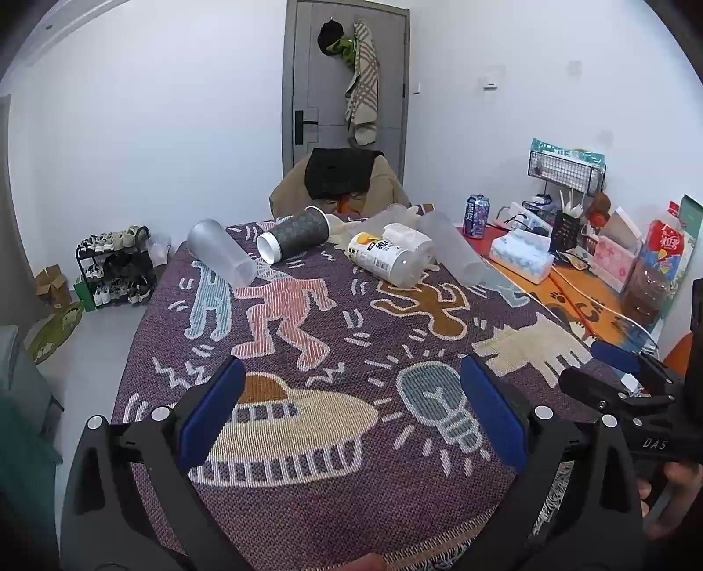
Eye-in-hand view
**Relative to the dark patterned paper cup at x=295, y=240, is the long frosted cup at x=453, y=254 on the left or the right in the image?**
right

**what's the camera-frame offset from the long frosted cup at x=453, y=254 to the patterned purple cloth at x=308, y=496 (left/right, up/down, forward/back)?**
22.6 centimetres left; 23.5 centimetres down; 30.5 centimetres back

**Thinking about the patterned purple cloth at x=308, y=496, would the dark patterned paper cup at x=295, y=240 need to go farther away from the camera or closer to the camera to end up in the same spot?**
closer

**Is the dark patterned paper cup at x=295, y=240 broader than 4 centimetres?**
yes

**Picture-wise, is the patterned purple cloth at x=308, y=496 up or down from the dark patterned paper cup at x=295, y=240?**
down

